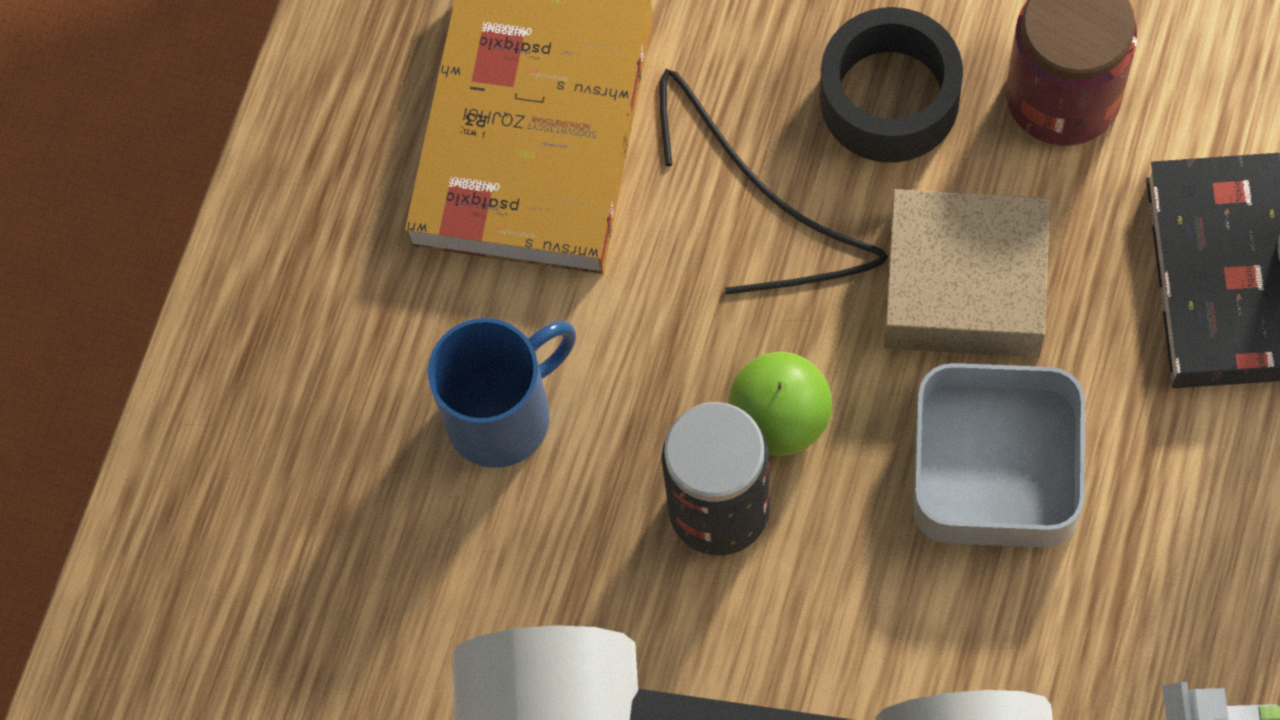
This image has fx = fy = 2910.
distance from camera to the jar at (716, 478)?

6.2 ft

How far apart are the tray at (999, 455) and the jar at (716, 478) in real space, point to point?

0.8 ft

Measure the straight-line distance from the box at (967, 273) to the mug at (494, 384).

1.1 ft

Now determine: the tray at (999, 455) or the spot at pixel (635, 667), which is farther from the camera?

the tray at (999, 455)

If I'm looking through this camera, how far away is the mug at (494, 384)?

6.8 ft

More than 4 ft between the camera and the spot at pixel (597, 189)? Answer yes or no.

yes

